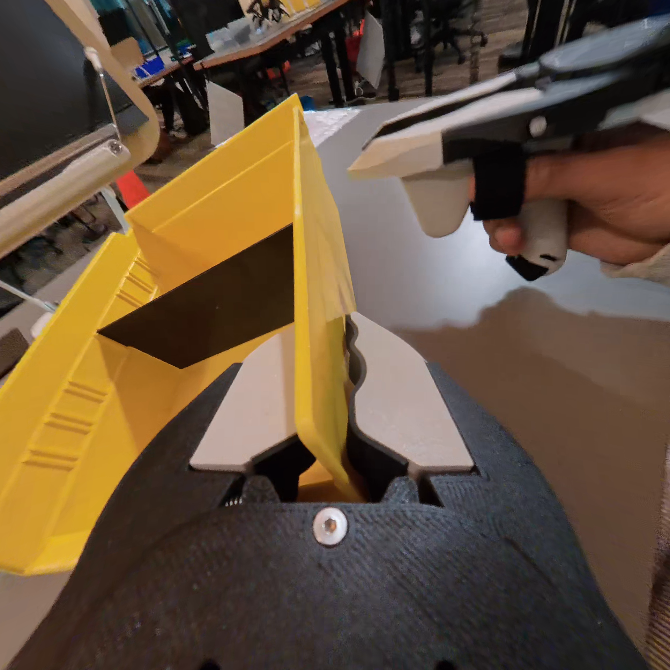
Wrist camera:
Prompt: Does the spot at pixel (350, 9) or the spot at pixel (360, 49) sit farther from the camera? Format: JSON
Response: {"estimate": "spot at pixel (360, 49)"}

Prompt: Does the spot at pixel (71, 248) or the spot at pixel (640, 605) sit farther from the camera? Format: JSON
Response: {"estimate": "spot at pixel (71, 248)"}

Prompt: Does the spot at pixel (412, 87) or the spot at pixel (551, 306) sit farther from the camera? Format: JSON
Response: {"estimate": "spot at pixel (412, 87)"}

Prompt: I'd like the distance from the camera to the spot at pixel (489, 344). In feet, please. Format: JSON
Response: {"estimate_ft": 0.7}

Prompt: Can you measure the spot at pixel (551, 306) to the spot at pixel (71, 248), in feet? Format: JSON
Response: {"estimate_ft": 12.1}

